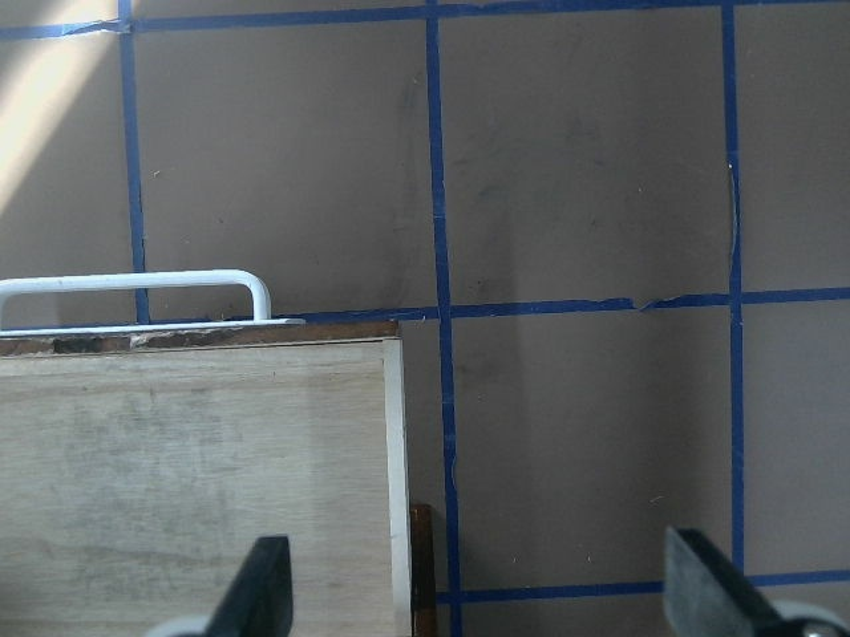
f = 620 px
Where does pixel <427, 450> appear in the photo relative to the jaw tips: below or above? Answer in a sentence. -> In the photo, pixel <427, 450> is above the jaw tips.
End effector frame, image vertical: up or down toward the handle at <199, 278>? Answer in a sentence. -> It has to go up to point at the handle at <199, 278>.
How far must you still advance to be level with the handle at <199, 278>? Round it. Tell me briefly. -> Something like 20 centimetres.
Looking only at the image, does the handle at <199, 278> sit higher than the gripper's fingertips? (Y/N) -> Y.
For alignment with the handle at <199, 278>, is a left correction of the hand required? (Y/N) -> Y.
